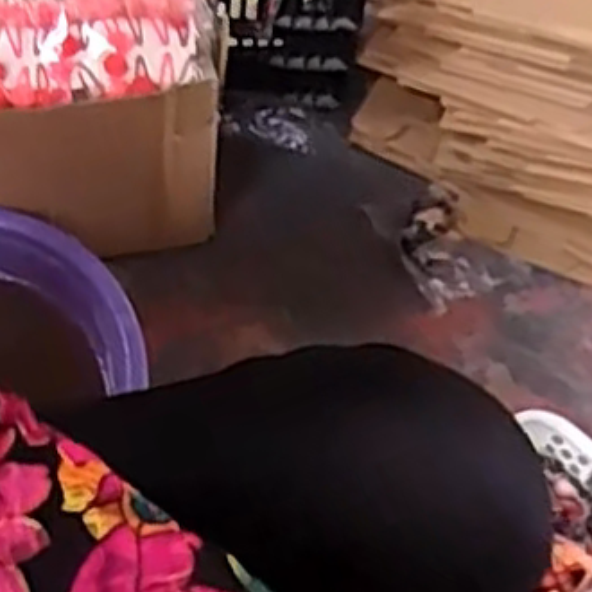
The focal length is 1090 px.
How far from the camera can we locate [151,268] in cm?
97.9

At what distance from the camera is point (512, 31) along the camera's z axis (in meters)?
0.938

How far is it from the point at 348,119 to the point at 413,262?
0.173 metres

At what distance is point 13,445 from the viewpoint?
1.068 ft

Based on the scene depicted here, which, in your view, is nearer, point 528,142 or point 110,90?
point 110,90

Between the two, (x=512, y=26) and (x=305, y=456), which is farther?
(x=512, y=26)

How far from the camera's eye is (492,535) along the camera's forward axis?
41.6 centimetres

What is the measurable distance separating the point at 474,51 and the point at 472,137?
7.4 cm

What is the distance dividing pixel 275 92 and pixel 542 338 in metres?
0.329

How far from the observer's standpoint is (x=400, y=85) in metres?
1.025

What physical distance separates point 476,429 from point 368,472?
4.2 cm

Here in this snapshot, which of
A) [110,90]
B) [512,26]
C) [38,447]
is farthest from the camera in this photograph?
[512,26]

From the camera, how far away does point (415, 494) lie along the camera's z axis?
411 mm

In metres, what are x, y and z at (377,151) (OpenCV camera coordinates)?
(0.075, -0.136, 1.039)

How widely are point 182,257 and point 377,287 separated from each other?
17.5cm

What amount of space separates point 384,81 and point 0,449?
80.0 centimetres

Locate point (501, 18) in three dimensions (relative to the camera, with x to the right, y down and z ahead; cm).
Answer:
(17.3, -23.8, 95.4)

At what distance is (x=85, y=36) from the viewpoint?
779 mm

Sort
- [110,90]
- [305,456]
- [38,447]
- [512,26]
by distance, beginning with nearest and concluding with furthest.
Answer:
1. [38,447]
2. [305,456]
3. [110,90]
4. [512,26]

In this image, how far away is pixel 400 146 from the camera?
1036 mm

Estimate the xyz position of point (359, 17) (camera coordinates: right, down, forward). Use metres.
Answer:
(0.055, -0.245, 0.961)

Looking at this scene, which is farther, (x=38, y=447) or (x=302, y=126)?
(x=302, y=126)

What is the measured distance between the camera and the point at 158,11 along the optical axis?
31.47 inches
